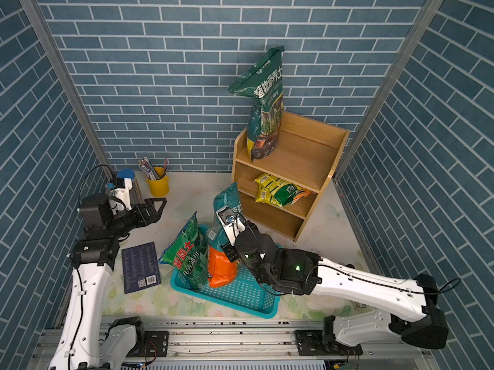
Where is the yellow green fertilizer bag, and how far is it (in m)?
(269, 189), 0.891 m
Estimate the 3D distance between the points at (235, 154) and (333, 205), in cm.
59.7
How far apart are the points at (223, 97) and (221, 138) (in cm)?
19.9
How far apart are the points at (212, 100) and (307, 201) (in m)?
0.545
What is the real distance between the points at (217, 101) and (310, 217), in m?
0.602
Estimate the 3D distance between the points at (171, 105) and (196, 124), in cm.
12.9
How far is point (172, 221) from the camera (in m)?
1.062
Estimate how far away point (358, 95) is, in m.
0.944
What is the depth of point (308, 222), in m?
0.969
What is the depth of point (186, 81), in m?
0.893
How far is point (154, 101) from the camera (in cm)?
95.5
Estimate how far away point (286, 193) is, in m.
0.887
